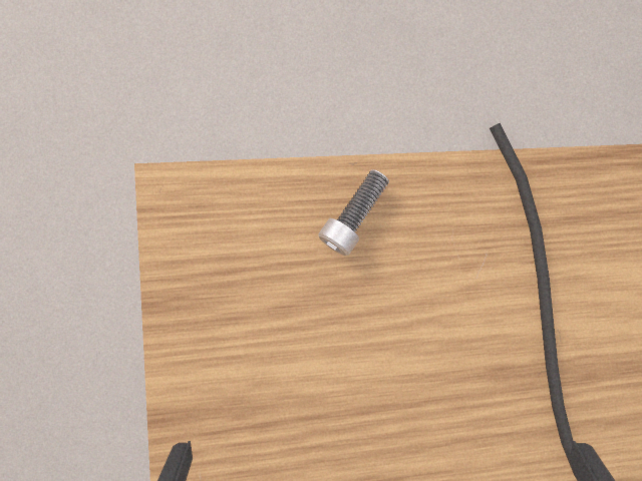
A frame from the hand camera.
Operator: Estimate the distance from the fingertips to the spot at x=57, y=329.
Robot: 7.6 in.
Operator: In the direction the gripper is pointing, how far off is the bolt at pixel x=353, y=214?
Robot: 6.3 in.
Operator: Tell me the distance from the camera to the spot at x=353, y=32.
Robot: 12.0 in.
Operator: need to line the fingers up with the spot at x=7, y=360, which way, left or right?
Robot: Left.
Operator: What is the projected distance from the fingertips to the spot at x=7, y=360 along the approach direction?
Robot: 4.4 in.
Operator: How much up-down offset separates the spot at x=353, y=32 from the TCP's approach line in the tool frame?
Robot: 3.3 in up.
